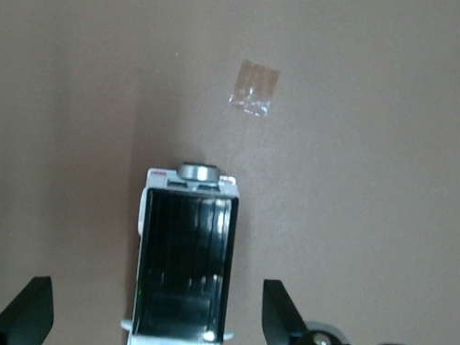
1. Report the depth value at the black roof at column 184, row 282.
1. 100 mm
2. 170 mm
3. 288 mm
2.
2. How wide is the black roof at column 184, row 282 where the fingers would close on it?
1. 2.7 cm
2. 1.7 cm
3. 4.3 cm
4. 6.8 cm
3.
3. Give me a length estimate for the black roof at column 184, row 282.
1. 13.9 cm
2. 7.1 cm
2.
